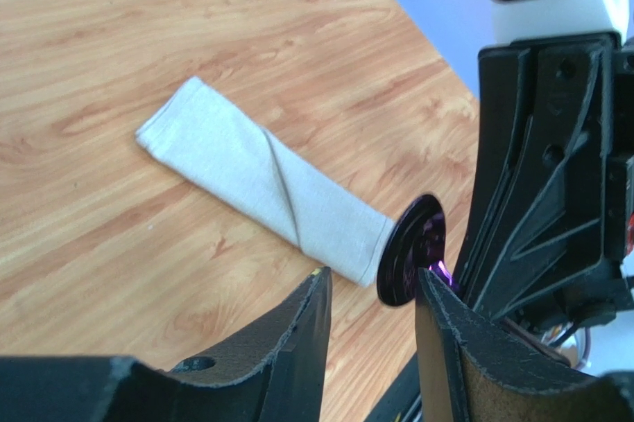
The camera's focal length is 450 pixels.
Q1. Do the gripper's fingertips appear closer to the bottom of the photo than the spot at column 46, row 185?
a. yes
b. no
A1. a. yes

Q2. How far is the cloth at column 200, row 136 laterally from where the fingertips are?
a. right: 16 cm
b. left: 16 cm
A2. b. left: 16 cm

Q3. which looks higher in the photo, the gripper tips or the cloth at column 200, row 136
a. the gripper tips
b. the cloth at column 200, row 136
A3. b. the cloth at column 200, row 136

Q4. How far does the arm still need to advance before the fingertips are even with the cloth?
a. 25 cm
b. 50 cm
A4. a. 25 cm

